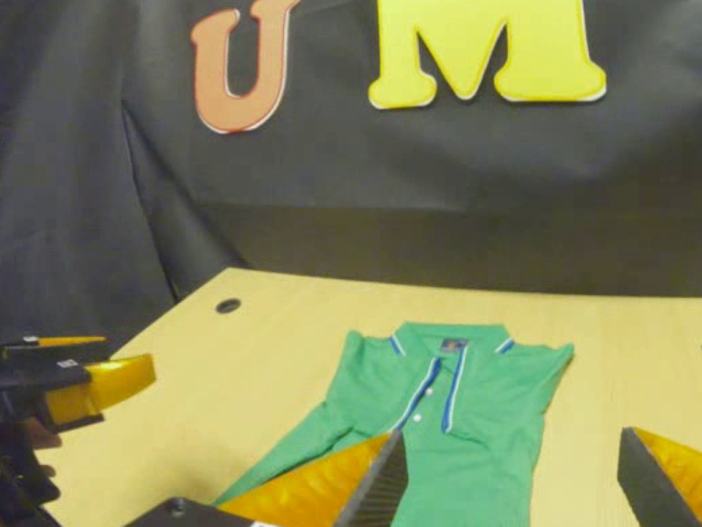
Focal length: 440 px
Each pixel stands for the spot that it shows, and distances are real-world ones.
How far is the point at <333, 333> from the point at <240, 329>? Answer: 19.5 cm
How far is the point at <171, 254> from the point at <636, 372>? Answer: 97.9 cm
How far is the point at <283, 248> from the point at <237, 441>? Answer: 47.6 cm
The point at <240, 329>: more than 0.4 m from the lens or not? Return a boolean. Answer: True
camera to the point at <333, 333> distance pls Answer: 70.6 cm
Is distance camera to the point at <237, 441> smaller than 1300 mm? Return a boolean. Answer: True
